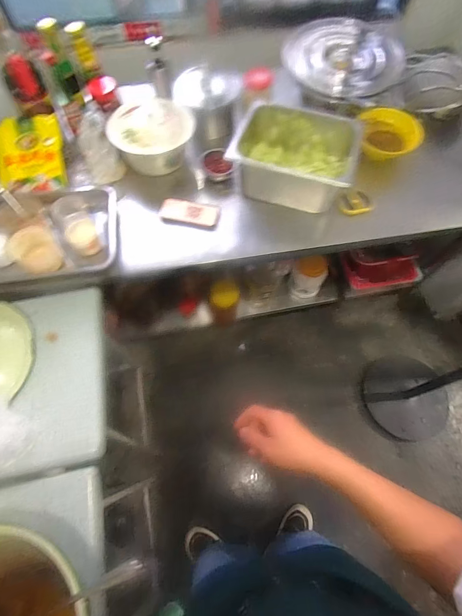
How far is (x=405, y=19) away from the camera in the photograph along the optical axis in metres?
1.19

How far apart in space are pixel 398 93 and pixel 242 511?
1.54 m

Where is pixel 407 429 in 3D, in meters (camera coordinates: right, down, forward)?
(0.707, 0.488, 1.294)

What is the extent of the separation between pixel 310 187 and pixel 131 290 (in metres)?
0.75

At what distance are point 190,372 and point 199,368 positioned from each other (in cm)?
4.3

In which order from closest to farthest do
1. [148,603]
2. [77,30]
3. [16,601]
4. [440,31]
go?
[16,601]
[77,30]
[148,603]
[440,31]

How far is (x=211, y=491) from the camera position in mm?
1245

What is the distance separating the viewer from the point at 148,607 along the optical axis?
1.02m

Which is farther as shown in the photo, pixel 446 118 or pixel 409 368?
pixel 409 368

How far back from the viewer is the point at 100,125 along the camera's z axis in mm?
902

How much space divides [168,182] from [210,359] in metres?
0.78

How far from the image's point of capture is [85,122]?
93.3cm

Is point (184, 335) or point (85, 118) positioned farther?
point (184, 335)

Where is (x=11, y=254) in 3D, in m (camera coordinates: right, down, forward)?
(-0.512, -0.125, 0.753)

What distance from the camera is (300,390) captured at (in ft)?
4.70

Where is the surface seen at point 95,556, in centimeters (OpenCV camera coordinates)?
(-24.5, 45.0, 58.4)

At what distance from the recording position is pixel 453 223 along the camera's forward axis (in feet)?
3.30

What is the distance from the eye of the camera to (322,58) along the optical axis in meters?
0.95

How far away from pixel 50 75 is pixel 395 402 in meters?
1.64

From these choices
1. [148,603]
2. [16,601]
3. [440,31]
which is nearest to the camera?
[16,601]

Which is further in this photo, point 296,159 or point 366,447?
point 366,447

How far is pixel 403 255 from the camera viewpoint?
1.31m

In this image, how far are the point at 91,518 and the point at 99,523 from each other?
18 millimetres
